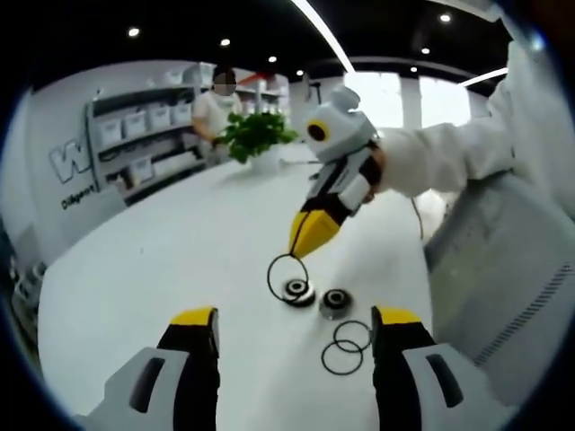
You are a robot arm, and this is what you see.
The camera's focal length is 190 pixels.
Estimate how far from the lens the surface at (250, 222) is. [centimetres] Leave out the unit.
44.4
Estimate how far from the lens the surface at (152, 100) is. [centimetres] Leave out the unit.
159.1
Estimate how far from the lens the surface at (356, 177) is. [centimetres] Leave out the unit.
17.1
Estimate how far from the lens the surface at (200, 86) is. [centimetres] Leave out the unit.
188.2
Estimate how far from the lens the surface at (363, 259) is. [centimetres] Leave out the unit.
29.4
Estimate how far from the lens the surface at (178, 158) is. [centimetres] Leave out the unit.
213.5
